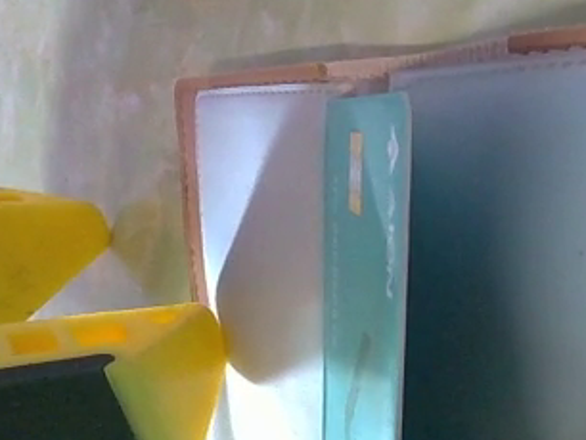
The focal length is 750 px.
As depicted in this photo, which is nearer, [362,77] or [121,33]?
[362,77]

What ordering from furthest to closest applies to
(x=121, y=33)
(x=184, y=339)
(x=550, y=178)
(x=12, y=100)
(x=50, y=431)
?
(x=12, y=100) → (x=121, y=33) → (x=184, y=339) → (x=50, y=431) → (x=550, y=178)

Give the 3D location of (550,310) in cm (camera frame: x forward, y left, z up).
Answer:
(9.2, -3.3, -1.2)

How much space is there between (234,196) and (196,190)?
0.076ft

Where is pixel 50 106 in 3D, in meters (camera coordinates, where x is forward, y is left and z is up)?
(0.313, 0.095, 0.044)

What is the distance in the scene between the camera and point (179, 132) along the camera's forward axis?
20.0 centimetres

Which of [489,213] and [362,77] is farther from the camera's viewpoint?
[362,77]

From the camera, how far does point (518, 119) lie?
0.321 feet

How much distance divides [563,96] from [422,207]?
30mm

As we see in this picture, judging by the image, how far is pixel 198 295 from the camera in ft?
0.625

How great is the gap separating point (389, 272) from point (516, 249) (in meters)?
0.017

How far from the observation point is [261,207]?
159 millimetres

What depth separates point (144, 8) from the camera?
0.222 metres

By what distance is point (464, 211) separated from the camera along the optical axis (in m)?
0.106

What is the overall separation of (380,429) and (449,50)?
57 mm

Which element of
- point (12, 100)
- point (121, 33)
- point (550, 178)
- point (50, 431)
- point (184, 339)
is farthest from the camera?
point (12, 100)

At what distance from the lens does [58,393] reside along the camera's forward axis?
0.126 m

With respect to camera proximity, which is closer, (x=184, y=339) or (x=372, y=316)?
(x=372, y=316)

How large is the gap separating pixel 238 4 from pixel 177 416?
0.091 metres

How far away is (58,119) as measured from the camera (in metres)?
0.302

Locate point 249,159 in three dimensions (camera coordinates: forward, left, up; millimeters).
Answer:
(164, 9, 13)

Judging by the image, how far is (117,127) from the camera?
0.242 m

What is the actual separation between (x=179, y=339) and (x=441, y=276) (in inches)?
2.38
